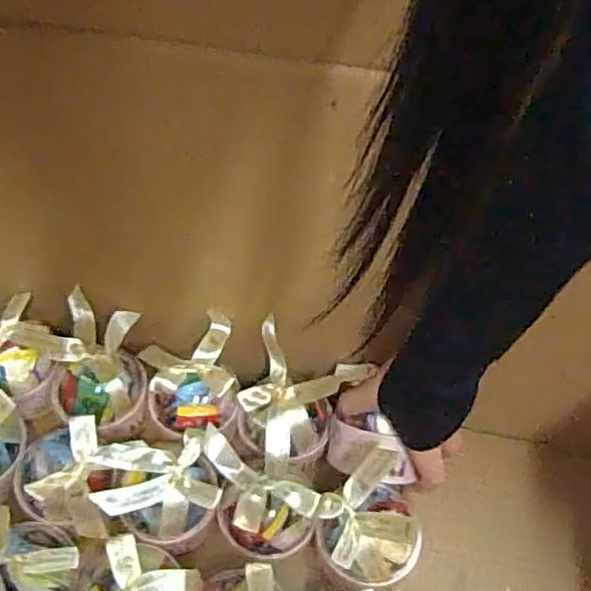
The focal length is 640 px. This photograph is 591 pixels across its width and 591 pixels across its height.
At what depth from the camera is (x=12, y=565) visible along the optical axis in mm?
423

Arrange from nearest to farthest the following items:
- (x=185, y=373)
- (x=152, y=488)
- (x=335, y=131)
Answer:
(x=335, y=131), (x=152, y=488), (x=185, y=373)

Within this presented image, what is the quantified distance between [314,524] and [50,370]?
0.906 feet

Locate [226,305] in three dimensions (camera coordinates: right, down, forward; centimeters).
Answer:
(-5.9, 1.0, 53.9)

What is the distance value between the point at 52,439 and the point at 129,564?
0.137 m

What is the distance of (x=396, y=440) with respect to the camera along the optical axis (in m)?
0.505

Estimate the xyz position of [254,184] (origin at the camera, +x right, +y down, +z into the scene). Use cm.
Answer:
(-2.9, -7.3, 44.0)

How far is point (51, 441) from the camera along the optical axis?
504mm

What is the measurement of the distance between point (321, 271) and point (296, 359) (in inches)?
4.57

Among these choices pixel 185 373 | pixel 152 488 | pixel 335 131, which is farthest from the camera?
pixel 185 373

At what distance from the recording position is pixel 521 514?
57.3cm

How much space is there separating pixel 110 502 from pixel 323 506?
0.161 m

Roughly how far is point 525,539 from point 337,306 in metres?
0.277

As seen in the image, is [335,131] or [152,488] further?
[152,488]

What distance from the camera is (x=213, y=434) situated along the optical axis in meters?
0.491

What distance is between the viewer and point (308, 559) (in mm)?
524

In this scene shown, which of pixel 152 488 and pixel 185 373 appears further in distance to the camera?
pixel 185 373

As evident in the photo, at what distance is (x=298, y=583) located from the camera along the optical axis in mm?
514

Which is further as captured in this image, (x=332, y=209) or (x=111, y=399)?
(x=111, y=399)

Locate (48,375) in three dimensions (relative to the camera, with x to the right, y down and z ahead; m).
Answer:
(-0.227, 0.074, 0.569)

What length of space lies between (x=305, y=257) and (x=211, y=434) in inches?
6.12

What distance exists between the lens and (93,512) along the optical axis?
46.5cm

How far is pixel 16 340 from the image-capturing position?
0.541 m
